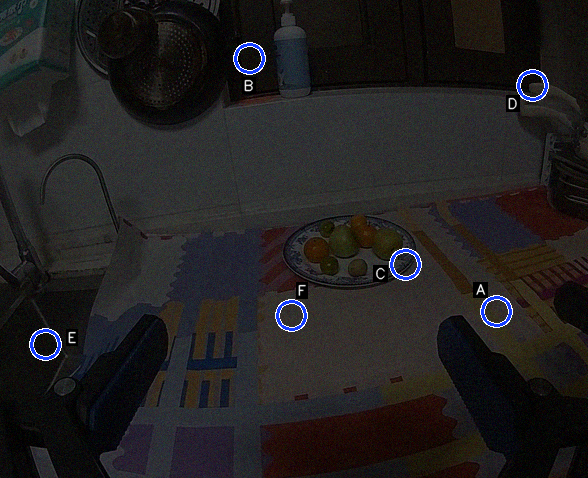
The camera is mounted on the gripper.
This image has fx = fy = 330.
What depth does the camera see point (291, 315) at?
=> 422 millimetres.
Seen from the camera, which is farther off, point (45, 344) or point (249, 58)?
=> Point (249, 58).
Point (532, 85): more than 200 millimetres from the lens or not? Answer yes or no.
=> Yes.
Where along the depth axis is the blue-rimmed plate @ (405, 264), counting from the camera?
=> 473 millimetres.
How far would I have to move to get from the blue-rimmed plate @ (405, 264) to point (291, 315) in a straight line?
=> 189 millimetres.
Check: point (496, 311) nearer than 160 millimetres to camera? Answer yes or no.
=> No.
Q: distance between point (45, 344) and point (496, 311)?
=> 717 millimetres.
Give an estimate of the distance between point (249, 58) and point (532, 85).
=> 591 millimetres.
